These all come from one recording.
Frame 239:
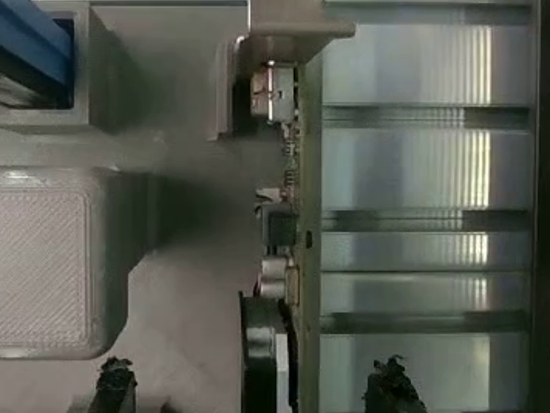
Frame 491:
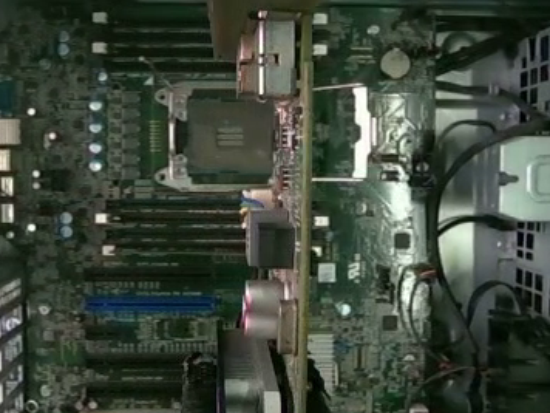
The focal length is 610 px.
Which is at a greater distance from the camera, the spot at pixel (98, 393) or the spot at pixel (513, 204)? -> The spot at pixel (98, 393)
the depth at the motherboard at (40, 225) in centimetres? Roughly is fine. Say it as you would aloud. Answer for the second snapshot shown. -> Forty-one centimetres
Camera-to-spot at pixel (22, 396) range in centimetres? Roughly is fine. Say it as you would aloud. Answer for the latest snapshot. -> Forty-one centimetres
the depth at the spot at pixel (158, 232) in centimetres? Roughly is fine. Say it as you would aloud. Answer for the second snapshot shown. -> Forty-two centimetres
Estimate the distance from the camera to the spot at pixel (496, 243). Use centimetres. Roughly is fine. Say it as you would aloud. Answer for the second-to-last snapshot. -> Twenty-four centimetres
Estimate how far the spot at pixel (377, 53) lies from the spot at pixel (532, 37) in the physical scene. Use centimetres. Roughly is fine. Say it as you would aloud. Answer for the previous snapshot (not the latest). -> Six centimetres
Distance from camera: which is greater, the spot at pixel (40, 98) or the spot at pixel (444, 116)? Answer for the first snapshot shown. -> The spot at pixel (444, 116)
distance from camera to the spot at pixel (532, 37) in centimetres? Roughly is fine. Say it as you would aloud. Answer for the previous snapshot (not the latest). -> Twenty-three centimetres
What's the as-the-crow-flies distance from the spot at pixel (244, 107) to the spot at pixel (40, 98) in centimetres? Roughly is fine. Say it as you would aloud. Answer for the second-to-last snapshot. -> Seven centimetres
